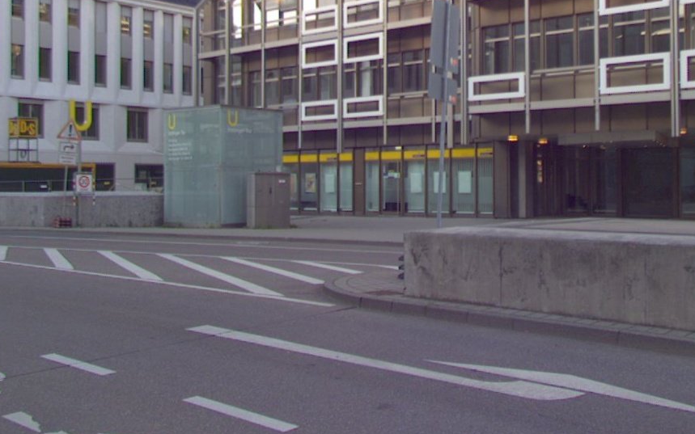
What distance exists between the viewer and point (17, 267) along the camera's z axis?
44.8ft

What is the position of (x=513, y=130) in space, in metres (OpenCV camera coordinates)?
(5.95, -3.00, 28.46)

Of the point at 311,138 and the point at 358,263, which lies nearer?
the point at 358,263

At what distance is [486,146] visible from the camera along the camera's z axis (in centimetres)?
3263

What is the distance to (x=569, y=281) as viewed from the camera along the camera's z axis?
281 inches

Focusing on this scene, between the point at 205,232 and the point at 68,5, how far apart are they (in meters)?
27.8

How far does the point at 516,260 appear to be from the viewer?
7509 millimetres

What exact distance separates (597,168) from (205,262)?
1052 inches

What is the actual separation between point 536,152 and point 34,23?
30.1 metres

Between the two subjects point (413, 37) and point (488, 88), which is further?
point (413, 37)

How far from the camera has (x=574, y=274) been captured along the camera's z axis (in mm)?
7107

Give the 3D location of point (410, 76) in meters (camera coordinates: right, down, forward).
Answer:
(3.28, -7.14, 41.55)

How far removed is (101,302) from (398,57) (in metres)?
27.7

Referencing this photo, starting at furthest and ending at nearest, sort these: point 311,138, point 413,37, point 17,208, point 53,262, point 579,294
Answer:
point 311,138 → point 413,37 → point 17,208 → point 53,262 → point 579,294

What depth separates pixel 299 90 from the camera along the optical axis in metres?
37.3

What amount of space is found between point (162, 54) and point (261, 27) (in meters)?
15.6

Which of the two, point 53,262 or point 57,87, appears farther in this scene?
point 57,87

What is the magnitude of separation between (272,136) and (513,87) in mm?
8798

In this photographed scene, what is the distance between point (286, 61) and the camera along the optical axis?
39.3 meters

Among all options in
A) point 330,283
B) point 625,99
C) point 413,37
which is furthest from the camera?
point 413,37

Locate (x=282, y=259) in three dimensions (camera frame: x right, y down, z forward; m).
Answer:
(-1.25, 0.80, 15.94)

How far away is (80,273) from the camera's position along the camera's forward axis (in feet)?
41.5

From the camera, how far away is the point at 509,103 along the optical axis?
28512mm
